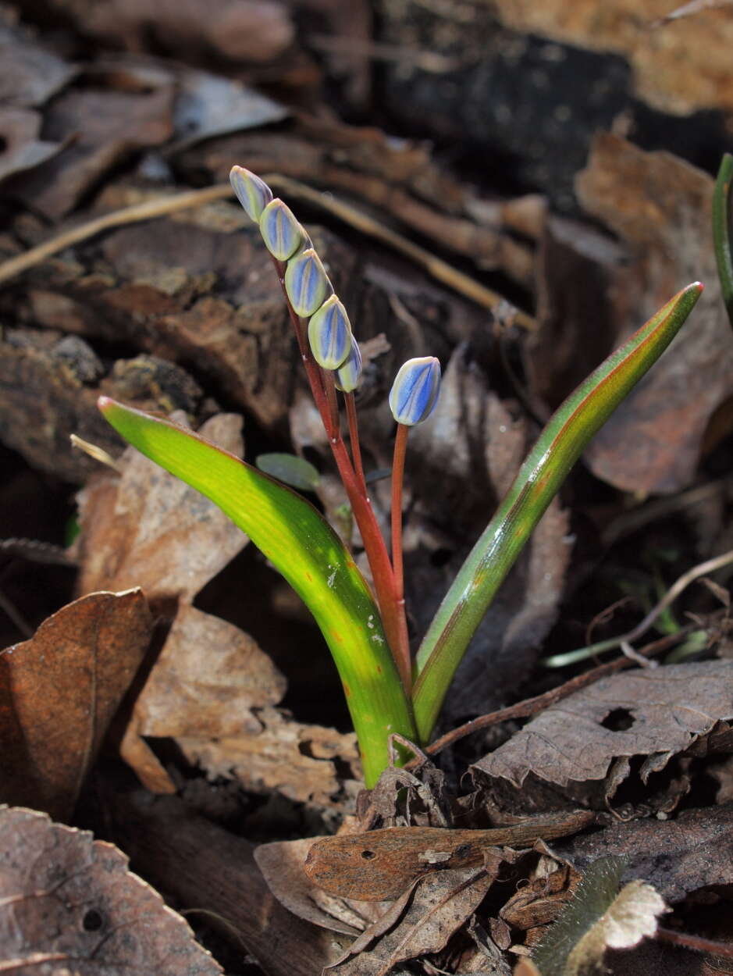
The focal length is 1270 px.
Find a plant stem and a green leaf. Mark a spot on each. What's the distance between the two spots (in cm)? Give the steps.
Plant stem: pixel (358, 507), depth ≈ 18.7 cm
Green leaf: pixel (534, 504), depth ≈ 18.9 cm
Offset in the image plane ≈ 2.6 cm
Depth offset = 18.9 − 18.7 = 0.2 cm
Distance = √(offset in the image plane² + depth offset²) = √(2.6² + 0.2²) = 2.6 cm
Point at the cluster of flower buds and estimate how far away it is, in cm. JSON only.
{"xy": [327, 304], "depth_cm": 16.9}
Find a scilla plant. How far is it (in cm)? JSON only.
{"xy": [314, 542], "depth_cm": 18.2}
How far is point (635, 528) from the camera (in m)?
0.279
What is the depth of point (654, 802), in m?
0.196
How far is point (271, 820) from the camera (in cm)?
21.3
